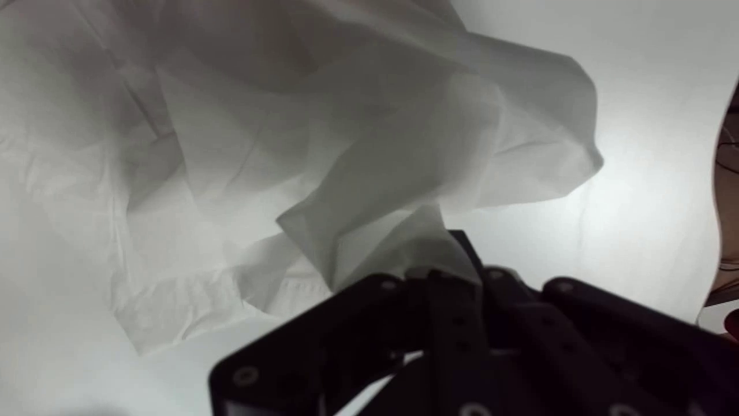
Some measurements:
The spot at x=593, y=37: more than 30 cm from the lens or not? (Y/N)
N

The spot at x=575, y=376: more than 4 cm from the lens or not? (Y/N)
Y

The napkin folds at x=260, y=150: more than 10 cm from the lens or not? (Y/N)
Y

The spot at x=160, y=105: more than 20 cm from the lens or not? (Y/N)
Y

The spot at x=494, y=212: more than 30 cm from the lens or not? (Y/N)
N

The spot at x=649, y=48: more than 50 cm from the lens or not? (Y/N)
N

